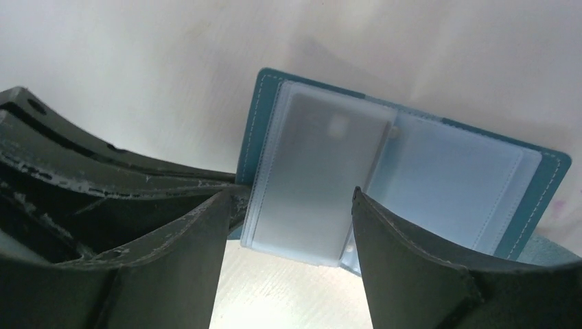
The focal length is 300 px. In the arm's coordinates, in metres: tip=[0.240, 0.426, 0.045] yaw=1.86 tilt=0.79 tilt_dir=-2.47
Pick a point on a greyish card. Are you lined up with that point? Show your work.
Greyish card: at (319, 164)
Spot straight below the gripper: (295, 194)
Offset right in the picture ≈ 0.012 m
Offset up in the picture ≈ 0.015 m
Picture right, in the arm's axes = (cos(yaw), sin(yaw)) = (cos(1.86), sin(1.86)) = (-0.285, 0.958)
Picture up, in the arm's axes = (-sin(yaw), cos(yaw)) = (-0.958, -0.285)
Move = offset right × picture right + offset up × picture up = 0.012 × (-0.285, 0.958) + 0.015 × (-0.958, -0.285) = (-0.018, 0.007) m
New position = tip + move = (0.240, 0.426) + (-0.018, 0.007) = (0.222, 0.433) m
Length of the move = √((-0.018)² + 0.007²) = 0.019 m
Lined up (within 0.02 m)? 0.019 < 0.02, so yes
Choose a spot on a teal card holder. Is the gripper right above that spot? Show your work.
Teal card holder: at (412, 164)
Spot straight below the gripper: (295, 194)
Offset right in the picture ≈ 0.056 m
Offset up in the picture ≈ 0.014 m
Picture right, in the arm's axes = (cos(yaw), sin(yaw)) = (cos(1.86), sin(1.86)) = (-0.285, 0.958)
Picture up, in the arm's axes = (-sin(yaw), cos(yaw)) = (-0.958, -0.285)
Move = offset right × picture right + offset up × picture up = 0.056 × (-0.285, 0.958) + 0.014 × (-0.958, -0.285) = (-0.029, 0.050) m
New position = tip + move = (0.240, 0.426) + (-0.029, 0.050) = (0.211, 0.476) m
Length of the move = √((-0.029)² + 0.050²) = 0.058 m
Lined up (within 0.02 m)? 0.058 ≥ 0.02, so no
